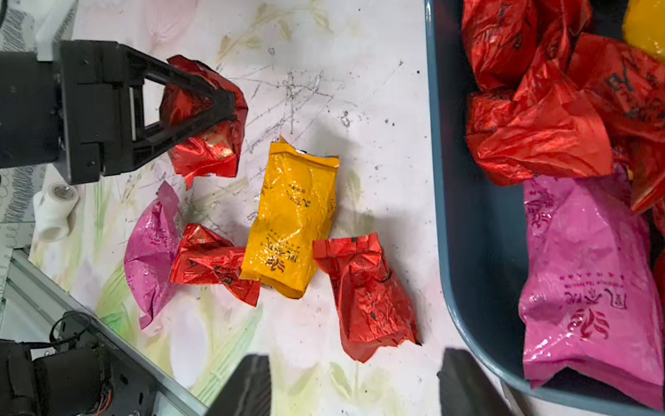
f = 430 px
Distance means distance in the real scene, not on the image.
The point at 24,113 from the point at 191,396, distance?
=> 316mm.
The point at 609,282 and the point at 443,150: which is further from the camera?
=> The point at 443,150.
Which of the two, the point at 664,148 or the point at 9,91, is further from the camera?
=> The point at 9,91.
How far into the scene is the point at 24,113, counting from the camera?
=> 214mm.
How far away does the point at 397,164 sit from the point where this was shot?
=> 318mm.
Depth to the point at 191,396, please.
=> 451mm.
